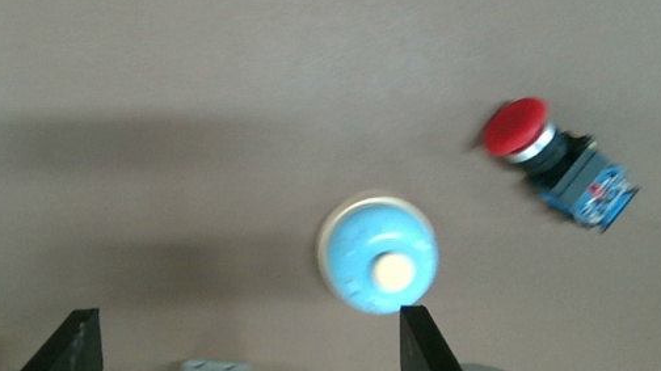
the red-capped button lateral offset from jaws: Right: 136 mm.
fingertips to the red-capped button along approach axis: 108 mm.
